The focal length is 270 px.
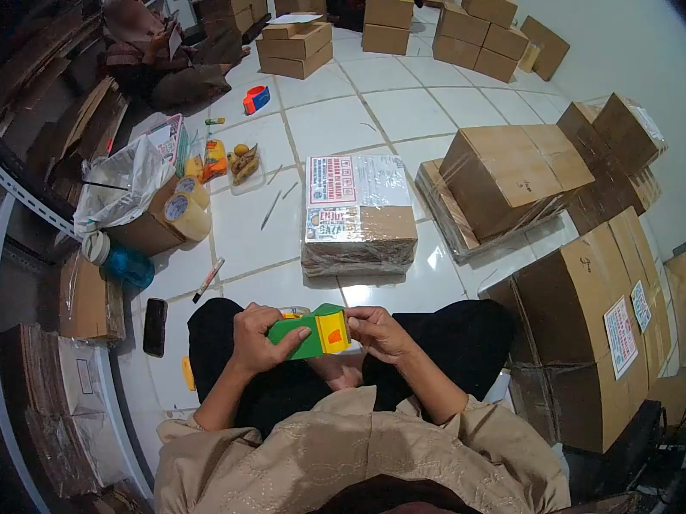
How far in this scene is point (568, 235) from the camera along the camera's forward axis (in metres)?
0.701

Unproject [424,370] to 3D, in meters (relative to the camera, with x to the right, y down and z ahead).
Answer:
(0.122, 0.172, 0.361)

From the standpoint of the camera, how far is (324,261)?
1.816 ft

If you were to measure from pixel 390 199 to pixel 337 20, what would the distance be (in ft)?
5.108

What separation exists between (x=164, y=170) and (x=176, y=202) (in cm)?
9.9

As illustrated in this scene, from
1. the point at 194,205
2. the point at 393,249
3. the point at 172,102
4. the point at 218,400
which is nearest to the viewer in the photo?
the point at 218,400

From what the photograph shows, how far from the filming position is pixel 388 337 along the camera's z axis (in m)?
0.364

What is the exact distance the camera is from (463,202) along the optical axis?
0.598 metres

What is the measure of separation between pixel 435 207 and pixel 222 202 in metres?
0.624

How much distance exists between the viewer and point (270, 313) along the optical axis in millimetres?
332

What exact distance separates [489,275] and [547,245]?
280 millimetres

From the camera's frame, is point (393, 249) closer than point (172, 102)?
Yes

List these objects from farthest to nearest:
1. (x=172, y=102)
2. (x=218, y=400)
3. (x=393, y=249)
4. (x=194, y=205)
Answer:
(x=172, y=102), (x=194, y=205), (x=393, y=249), (x=218, y=400)

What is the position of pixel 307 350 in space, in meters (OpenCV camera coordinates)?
(-0.048, 0.125, 0.340)

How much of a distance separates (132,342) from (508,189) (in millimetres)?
1073

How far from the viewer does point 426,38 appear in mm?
1211

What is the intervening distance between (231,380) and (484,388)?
19.28 inches

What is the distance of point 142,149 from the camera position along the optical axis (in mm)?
482

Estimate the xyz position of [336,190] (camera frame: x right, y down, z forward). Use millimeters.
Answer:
(-14, -136, 534)

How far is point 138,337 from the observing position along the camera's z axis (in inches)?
22.99

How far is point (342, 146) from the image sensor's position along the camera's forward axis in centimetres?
145.1

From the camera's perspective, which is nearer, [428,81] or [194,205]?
[194,205]

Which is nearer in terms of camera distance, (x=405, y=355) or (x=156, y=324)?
(x=405, y=355)
